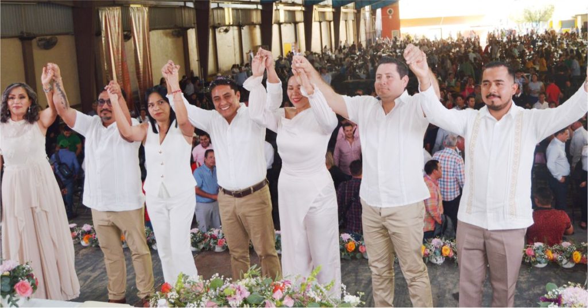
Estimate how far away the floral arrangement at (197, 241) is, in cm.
487.1
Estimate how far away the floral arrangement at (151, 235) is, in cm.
448.0
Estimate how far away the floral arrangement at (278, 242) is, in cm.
490.2
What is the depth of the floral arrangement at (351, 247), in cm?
464.5
